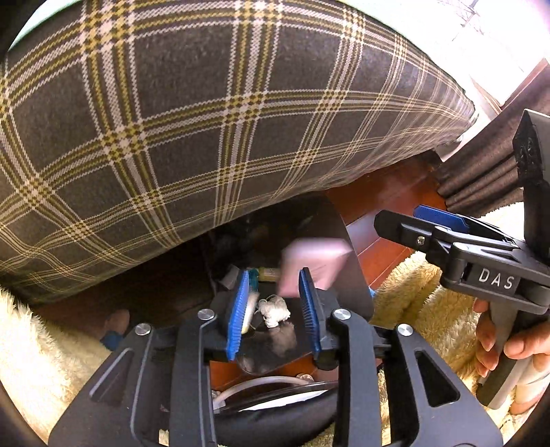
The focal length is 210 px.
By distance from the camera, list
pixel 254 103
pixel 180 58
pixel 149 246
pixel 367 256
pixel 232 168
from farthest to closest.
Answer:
pixel 367 256
pixel 149 246
pixel 232 168
pixel 254 103
pixel 180 58

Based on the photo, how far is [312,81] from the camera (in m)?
0.064

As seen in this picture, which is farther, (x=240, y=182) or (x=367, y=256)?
(x=367, y=256)

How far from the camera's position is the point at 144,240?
10.2 centimetres

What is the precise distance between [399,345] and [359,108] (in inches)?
4.22

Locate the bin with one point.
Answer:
[361,292]

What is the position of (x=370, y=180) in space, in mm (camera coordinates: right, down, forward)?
(352, -152, 723)

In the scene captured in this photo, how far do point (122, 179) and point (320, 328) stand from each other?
0.300 ft

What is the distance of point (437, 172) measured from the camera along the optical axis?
932 millimetres

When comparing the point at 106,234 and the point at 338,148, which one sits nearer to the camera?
the point at 106,234

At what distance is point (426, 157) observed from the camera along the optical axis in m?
1.032

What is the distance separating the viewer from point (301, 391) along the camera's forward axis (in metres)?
0.226

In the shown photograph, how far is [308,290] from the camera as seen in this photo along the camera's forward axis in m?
0.100

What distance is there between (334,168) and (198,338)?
12.9cm

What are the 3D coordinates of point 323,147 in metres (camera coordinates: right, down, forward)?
(0.026, -0.040, 0.107)

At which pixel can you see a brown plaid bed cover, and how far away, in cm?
[206, 120], 5.9 cm

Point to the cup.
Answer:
(252,305)

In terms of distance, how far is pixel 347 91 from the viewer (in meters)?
0.076

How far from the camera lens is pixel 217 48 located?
40mm

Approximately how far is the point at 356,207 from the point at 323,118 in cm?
60.4

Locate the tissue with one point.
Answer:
(275, 311)
